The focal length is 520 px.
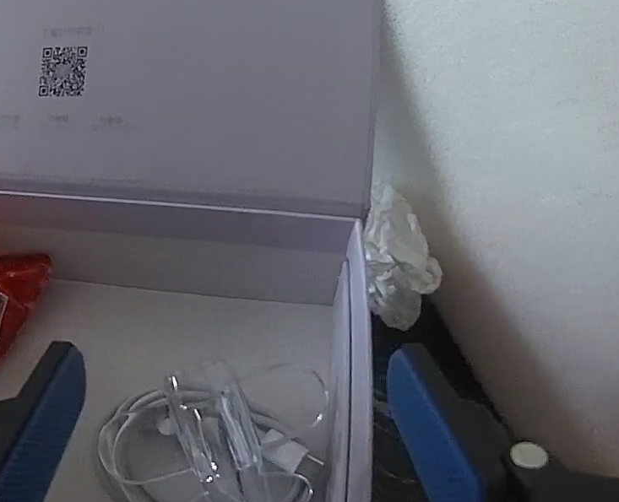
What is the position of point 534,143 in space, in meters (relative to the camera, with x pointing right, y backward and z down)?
(0.067, -0.140, -0.030)

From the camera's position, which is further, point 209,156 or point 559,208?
point 209,156

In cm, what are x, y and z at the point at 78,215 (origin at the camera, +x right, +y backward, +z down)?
(-8.5, -17.8, -1.2)

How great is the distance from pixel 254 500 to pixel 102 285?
114 mm

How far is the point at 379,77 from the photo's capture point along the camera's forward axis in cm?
17.6

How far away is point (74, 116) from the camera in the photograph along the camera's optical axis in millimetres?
165

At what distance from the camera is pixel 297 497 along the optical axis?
0.155m

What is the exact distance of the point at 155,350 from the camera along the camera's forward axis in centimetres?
19.6

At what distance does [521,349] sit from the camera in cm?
17.1

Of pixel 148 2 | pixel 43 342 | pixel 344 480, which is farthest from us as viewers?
pixel 43 342

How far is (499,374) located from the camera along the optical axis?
18.6cm

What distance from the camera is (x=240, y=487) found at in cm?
16.0

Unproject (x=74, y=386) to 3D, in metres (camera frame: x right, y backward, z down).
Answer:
(-0.051, -0.104, 0.031)

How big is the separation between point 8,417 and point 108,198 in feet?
0.347

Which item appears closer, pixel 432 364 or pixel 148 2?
pixel 432 364

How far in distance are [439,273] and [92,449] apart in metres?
0.143

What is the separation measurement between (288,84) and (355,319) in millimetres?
78

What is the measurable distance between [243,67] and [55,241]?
103mm

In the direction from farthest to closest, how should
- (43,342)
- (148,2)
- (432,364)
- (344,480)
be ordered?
(43,342)
(148,2)
(344,480)
(432,364)

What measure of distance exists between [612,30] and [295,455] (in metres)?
0.154

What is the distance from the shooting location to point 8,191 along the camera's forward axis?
0.170 m

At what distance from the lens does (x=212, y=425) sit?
16.9cm
